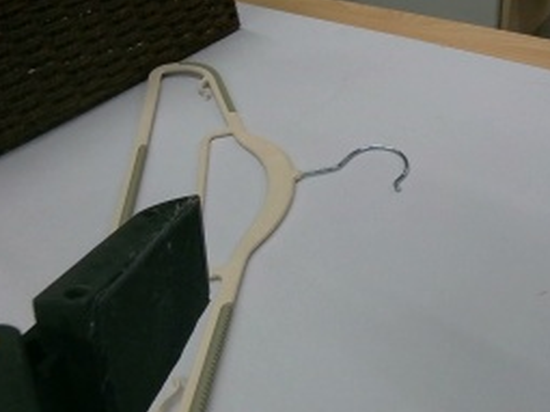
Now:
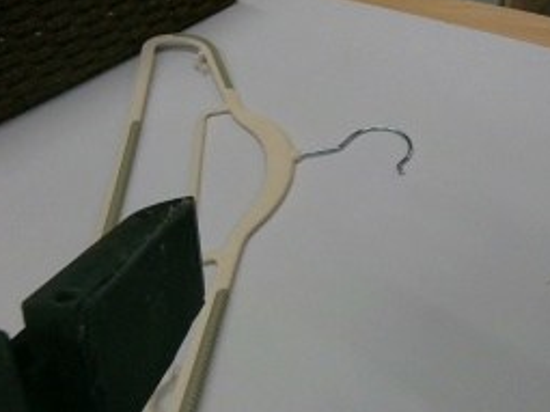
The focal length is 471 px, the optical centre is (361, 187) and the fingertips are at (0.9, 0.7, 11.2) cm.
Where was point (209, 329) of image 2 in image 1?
[215, 342]
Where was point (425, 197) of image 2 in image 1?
[422, 212]
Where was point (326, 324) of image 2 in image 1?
[328, 337]
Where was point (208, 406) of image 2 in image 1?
out of view
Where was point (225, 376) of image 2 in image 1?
[230, 387]
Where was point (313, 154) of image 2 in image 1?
[313, 173]
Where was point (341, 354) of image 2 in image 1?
[342, 366]
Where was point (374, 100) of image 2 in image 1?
[372, 120]
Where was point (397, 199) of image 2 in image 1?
[395, 215]
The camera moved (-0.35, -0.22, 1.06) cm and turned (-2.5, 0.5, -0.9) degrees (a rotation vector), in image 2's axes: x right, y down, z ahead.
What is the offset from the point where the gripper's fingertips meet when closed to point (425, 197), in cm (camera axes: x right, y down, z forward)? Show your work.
Same point in image 1: (422, 212)
Lens distortion: small
Without the rotation = (422, 212) rotated by (2.5, -0.5, 0.9) degrees = (418, 192)
Shift in x = 418 - 425 = -7 px, too small to triangulate
Depth ~ 28.6 cm
Right of the camera = (x - centre x) * depth / focal length = (425 - 361) * 28.6 / 471 = 3.9 cm
Down from the camera = (y - centre y) * depth / focal length = (197 - 187) * 28.6 / 471 = 0.6 cm
Offset = (right, down, depth) - fingertips = (3.9, 0.6, 28.6) - (0.9, 0.7, 11.2) = (3.0, -0.1, 17.4) cm
Would closing now pinch that exact spot? no
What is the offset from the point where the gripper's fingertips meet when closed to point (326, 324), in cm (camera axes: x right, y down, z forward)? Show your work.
Same point in image 1: (328, 337)
Lens distortion: small
Without the rotation = (328, 337) rotated by (2.5, -0.5, 0.9) degrees = (322, 314)
Shift in y = 314 - 324 = -10 px
Pixels from centre = 314 - 187 = 127 px
Depth = (focal length * move down - pixels from centre * move ahead) / shift = (471 * (-0.22) - 127 * 1.06) / (-10) = (-103.62 - 134.62) / (-10) = -238.24 / (-10) = 23.8 cm
Right of the camera = (x - centre x) * depth / focal length = (326 - 361) * 23.8 / 471 = -1.8 cm
Down from the camera = (y - centre y) * depth / focal length = (324 - 187) * 23.8 / 471 = 6.9 cm
Offset = (right, down, depth) - fingertips = (-1.8, 6.9, 23.8) - (0.9, 0.7, 11.2) = (-2.7, 6.2, 12.6) cm
Would closing now pinch that exact spot? no
